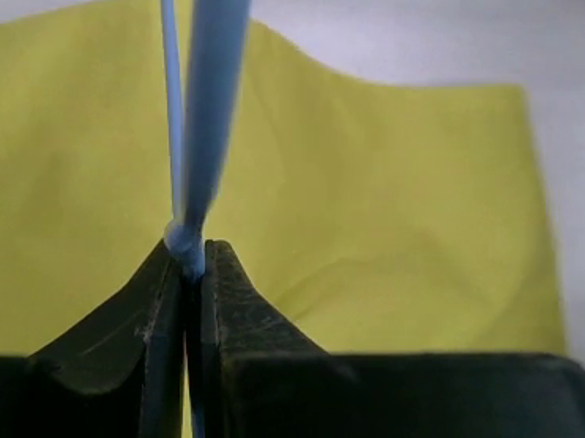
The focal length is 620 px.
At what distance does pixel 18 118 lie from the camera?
0.327 m

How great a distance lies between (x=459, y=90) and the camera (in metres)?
0.450

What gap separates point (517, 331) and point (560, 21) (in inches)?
9.81

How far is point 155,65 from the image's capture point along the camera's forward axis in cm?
35.9

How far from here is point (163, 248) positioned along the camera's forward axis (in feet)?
0.435

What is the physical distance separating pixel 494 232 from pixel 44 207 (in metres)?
0.290

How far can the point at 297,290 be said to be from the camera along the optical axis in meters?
0.359

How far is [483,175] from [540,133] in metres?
0.064

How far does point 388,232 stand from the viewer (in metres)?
0.396

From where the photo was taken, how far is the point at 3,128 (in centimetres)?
32.3

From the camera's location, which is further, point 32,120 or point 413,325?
point 413,325

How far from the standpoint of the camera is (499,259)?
1.401 feet

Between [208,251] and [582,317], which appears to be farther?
[582,317]

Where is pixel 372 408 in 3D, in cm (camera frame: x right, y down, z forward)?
(0.4, 1.0, 3.3)

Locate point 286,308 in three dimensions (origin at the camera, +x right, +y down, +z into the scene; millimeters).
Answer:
(-4, 50, 353)

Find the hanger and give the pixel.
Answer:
(221, 33)

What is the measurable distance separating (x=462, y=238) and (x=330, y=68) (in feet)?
0.467

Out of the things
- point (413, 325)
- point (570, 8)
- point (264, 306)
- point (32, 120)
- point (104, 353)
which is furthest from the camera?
point (570, 8)
